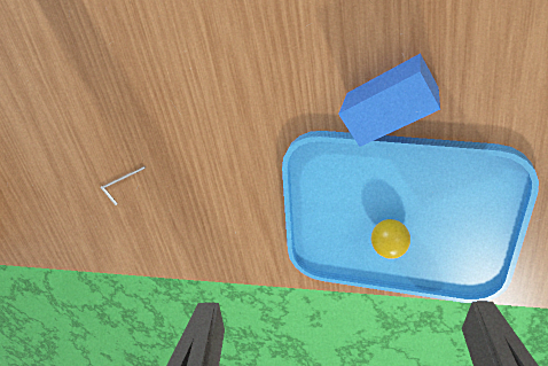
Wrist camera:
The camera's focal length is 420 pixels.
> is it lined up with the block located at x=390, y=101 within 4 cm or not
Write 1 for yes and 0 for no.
0
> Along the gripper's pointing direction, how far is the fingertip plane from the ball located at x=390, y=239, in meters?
0.238 m
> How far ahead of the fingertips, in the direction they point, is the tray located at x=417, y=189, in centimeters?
27.5 cm
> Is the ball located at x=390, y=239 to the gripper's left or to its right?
Right
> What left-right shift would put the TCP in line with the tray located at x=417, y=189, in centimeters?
10.9 cm to the right
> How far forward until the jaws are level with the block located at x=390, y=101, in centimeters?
25.0 cm
